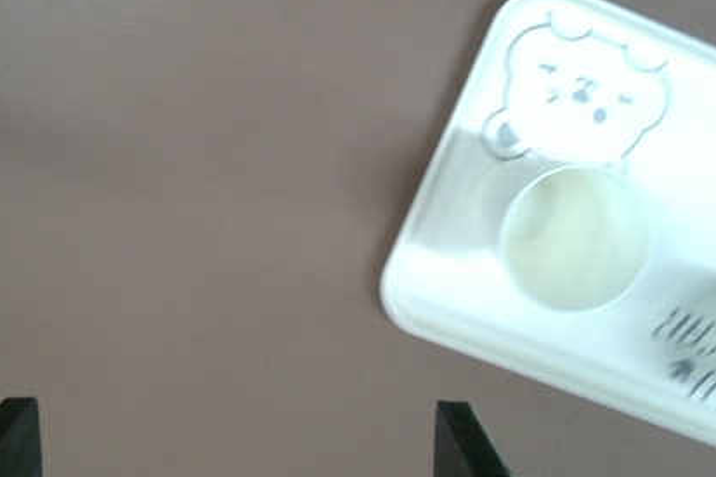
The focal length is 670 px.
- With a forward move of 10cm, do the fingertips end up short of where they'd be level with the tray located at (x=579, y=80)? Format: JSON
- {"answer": true}
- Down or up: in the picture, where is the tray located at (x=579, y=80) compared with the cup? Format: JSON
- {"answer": "up"}
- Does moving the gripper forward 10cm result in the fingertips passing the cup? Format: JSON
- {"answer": false}
